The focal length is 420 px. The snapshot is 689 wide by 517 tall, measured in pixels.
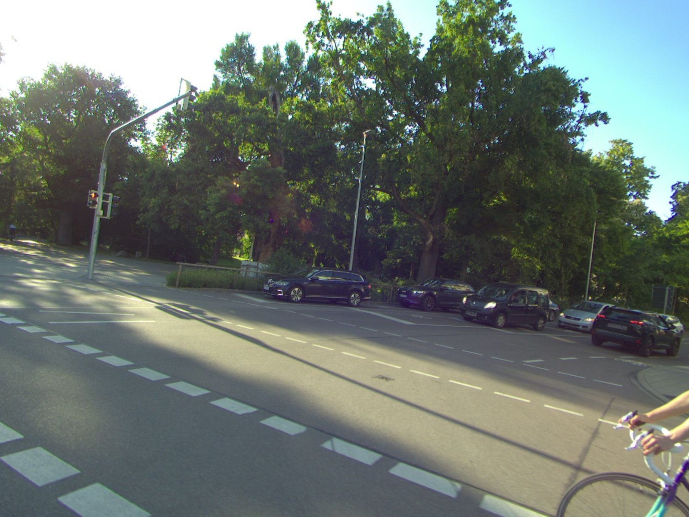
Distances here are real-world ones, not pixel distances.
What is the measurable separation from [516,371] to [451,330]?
18.5 ft

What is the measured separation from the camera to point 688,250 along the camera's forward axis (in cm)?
4386

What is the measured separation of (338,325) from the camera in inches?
449

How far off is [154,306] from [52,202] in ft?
145

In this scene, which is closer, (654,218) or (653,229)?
(653,229)

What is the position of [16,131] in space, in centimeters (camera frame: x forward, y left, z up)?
(3750, 2911, 1083)

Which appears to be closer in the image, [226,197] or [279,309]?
[279,309]

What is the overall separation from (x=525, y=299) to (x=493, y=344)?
645cm

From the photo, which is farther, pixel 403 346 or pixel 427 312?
pixel 427 312

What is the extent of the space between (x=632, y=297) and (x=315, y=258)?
125ft

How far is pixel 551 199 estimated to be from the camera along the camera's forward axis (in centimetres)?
2641

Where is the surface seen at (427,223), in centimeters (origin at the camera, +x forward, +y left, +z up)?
(2633, -512, 207)

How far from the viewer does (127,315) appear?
8710 millimetres

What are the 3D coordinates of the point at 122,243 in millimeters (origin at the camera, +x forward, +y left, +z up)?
(59373, 31251, 2000)

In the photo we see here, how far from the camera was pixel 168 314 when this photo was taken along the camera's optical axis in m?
9.48

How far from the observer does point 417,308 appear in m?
21.8

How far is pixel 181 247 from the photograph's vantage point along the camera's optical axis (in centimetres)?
5117

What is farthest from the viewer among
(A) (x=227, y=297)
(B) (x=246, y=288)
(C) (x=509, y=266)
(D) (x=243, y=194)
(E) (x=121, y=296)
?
(C) (x=509, y=266)

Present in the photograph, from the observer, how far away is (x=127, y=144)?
41905 millimetres

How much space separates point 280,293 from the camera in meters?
16.0

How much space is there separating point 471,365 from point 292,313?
576 centimetres

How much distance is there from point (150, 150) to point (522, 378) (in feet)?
175

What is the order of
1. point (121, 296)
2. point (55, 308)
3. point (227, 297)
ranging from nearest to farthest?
1. point (55, 308)
2. point (121, 296)
3. point (227, 297)
